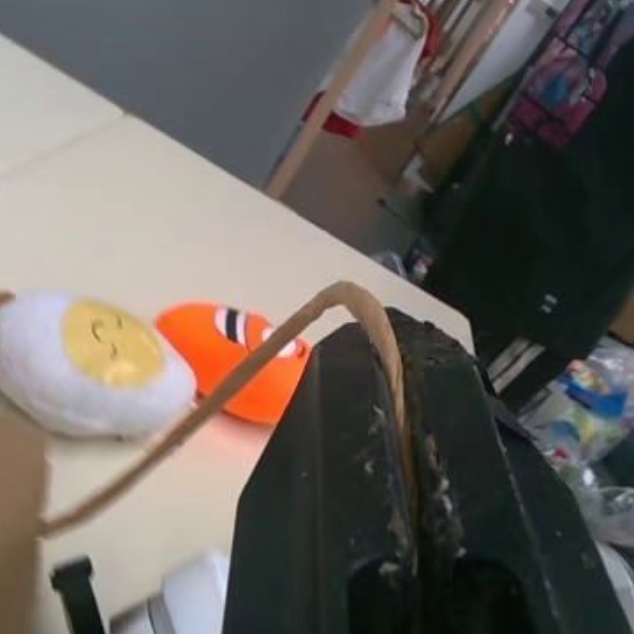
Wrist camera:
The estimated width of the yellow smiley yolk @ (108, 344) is 4.9 centimetres.
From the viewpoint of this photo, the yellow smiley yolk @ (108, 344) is 30.8 centimetres away.
